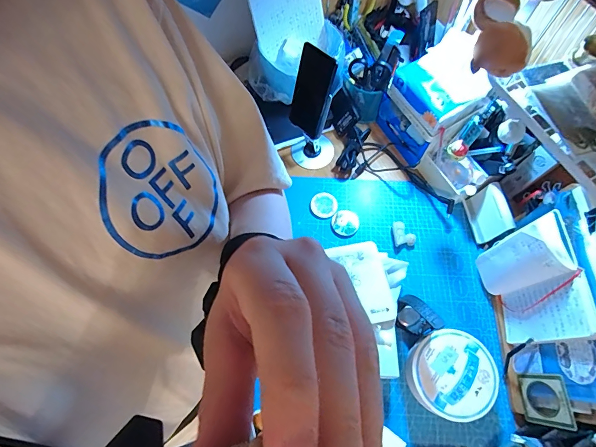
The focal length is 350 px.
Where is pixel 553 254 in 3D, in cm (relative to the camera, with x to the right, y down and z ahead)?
(38.5, 4.6, 53.2)

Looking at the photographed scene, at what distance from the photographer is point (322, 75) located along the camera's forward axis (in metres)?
0.599

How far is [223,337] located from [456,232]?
72.0 cm

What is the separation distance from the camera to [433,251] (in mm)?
755

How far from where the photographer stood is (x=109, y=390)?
0.850 ft

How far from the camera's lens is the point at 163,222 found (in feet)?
0.779

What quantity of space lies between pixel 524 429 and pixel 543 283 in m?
0.264

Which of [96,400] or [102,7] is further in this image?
[96,400]

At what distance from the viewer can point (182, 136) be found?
0.801ft

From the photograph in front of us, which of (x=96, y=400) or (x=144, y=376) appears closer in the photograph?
(x=96, y=400)

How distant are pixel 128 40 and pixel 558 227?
2.018 ft

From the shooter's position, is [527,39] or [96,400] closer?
[96,400]

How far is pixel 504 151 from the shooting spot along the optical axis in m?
0.697

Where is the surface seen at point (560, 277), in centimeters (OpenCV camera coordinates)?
(40.1, 8.3, 54.0)

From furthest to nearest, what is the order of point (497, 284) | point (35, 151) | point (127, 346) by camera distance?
point (497, 284) → point (127, 346) → point (35, 151)

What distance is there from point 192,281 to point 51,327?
0.330 ft

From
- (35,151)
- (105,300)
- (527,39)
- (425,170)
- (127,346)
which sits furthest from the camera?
(425,170)

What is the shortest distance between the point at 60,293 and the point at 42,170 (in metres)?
0.072

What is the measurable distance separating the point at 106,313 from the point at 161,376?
105 mm

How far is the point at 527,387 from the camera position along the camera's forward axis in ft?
2.023

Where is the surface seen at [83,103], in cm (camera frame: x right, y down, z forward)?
(-11.8, -6.6, 19.4)

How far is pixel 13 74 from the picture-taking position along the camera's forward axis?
0.167 metres

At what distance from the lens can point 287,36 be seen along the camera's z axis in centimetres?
77.8
